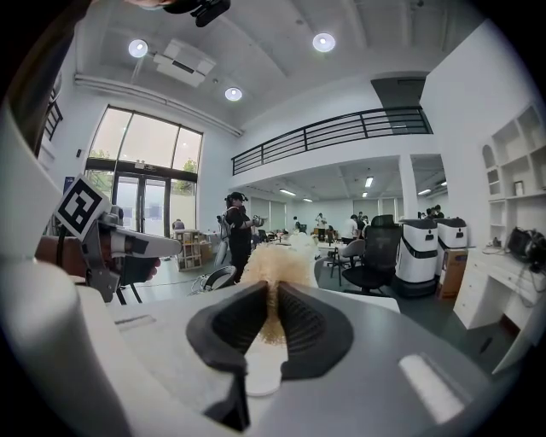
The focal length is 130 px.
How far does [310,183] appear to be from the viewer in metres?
4.60

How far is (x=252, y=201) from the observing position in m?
5.74

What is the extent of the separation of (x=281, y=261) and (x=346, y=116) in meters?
4.12

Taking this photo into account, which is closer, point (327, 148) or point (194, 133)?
point (327, 148)

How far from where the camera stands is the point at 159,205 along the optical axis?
309.0 cm

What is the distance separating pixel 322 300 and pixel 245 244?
171.6cm

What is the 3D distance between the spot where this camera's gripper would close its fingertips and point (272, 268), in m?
0.01

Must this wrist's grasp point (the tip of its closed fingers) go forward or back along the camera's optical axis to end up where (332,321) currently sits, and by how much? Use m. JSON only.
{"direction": "back", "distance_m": 0.057}

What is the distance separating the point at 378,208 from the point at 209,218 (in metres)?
6.86

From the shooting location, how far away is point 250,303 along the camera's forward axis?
0.273 feet

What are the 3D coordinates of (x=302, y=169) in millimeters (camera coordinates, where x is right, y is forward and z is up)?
(769, 3251, 1301)

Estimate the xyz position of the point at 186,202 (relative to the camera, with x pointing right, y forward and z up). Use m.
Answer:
(-2.895, 3.779, 0.518)

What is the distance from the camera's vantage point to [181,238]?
2.51 meters

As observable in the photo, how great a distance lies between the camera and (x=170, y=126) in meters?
3.08

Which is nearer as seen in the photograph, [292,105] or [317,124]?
[317,124]

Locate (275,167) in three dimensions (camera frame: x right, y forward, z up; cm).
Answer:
(4.9, 376.5, 154.5)

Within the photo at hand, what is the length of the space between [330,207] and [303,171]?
3224mm

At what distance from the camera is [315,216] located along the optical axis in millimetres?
6251

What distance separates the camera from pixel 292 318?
8.2 centimetres

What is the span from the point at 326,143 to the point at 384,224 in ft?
8.56

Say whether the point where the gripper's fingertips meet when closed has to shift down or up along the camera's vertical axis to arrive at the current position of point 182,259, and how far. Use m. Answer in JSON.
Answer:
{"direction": "down", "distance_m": 0.877}

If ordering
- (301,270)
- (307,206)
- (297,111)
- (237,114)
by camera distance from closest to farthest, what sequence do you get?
(301,270), (297,111), (237,114), (307,206)

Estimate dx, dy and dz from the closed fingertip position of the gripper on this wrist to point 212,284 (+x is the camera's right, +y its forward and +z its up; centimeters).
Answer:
(-64.9, 111.8, -66.6)

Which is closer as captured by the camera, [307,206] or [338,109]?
[338,109]

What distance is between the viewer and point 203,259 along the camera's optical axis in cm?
304.3

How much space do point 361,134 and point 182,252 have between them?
5095 millimetres

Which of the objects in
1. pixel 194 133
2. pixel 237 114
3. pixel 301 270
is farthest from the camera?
pixel 237 114
